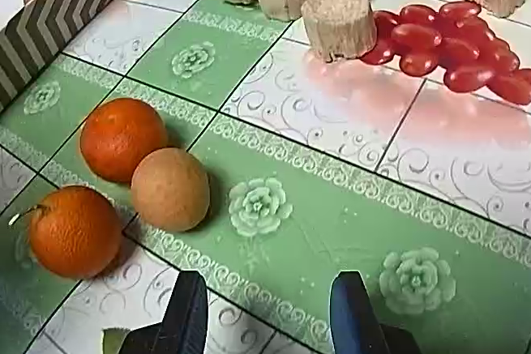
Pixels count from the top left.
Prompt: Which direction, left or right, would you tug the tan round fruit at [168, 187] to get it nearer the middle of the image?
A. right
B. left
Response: A

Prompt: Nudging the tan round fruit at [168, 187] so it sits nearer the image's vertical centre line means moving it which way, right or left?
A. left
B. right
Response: B

